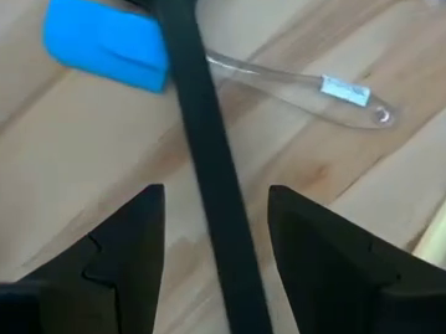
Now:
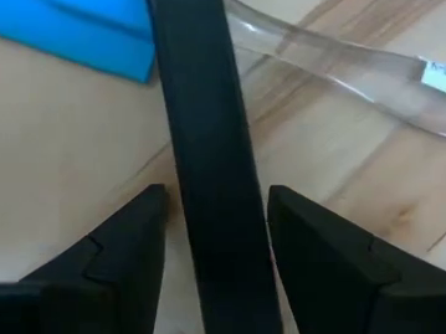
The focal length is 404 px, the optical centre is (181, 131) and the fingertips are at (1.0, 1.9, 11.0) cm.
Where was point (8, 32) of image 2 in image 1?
[89, 68]
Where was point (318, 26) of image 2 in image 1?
[260, 59]
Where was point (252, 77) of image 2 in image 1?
[222, 88]
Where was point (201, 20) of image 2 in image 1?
[196, 67]
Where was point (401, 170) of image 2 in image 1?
[318, 143]
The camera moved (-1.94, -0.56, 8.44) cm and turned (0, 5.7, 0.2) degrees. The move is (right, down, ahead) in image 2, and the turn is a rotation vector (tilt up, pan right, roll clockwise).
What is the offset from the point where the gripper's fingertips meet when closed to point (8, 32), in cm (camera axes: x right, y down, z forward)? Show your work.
Match in image 1: (89, 68)
Lens distortion: small
With the camera's turn undone = (89, 68) rotated by (0, -5.7, -0.2) degrees = (45, 67)
Disparity in x = 45 - 8 = 37 px
Pixels from centre = 45 - 181 = -136 px
Depth = (focal length × move right - pixels from centre × move ahead) / disparity = (404 × (-1.94) - (-136) × 8.44) / 37 = (-783.76 - (-1147.84)) / 37 = 364.08 / 37 = 9.8 cm
Right of the camera = (x - centre x) × depth / focal length = (8 - 181) × 9.8 / 404 = -4.2 cm
Down from the camera = (y - centre y) × depth / focal length = (32 - 131) × 9.8 / 404 = -2.4 cm
Offset = (right, down, depth) - fingertips = (-4.2, -2.4, 9.8) - (1.0, 1.9, 11.0) = (-5.2, -4.3, -1.2) cm
Between the fingers? no
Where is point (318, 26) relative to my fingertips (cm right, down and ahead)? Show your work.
Match in image 1: (260, 59)
Lens distortion: small
With the camera's turn undone = (260, 59) rotated by (0, -5.7, -0.2) degrees = (219, 60)
Disparity in x = 219 - 318 = -99 px
Pixels from centre = 219 - 181 = 38 px
Depth = (focal length × move right - pixels from centre × move ahead) / disparity = (404 × (-1.94) - 38 × 8.44) / (-99) = (-783.76 - 320.72) / (-99) = -1104.48 / (-99) = 11.2 cm
Right of the camera = (x - centre x) × depth / focal length = (318 - 181) × 11.2 / 404 = 3.8 cm
Down from the camera = (y - centre y) × depth / focal length = (26 - 131) × 11.2 / 404 = -2.9 cm
Offset = (right, down, depth) - fingertips = (3.8, -2.9, 11.2) - (1.0, 1.9, 11.0) = (2.8, -4.8, 0.2) cm
Between the fingers? no
